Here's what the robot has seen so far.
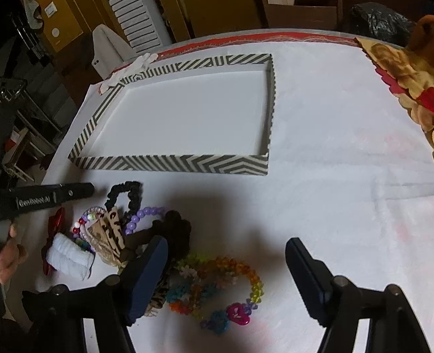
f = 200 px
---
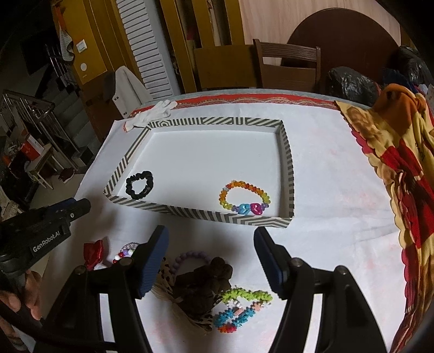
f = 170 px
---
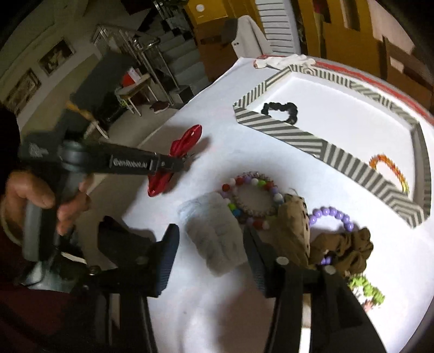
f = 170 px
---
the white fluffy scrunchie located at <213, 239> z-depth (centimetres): 15.2
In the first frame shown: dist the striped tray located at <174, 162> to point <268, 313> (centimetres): 18.6
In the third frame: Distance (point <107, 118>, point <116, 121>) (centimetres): 23.1
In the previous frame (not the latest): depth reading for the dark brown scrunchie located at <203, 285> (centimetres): 17.7
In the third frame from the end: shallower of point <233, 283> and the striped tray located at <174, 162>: point <233, 283>
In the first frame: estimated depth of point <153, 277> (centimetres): 8.0
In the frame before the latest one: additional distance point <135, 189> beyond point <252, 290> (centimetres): 13.2
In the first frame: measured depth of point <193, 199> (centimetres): 22.5
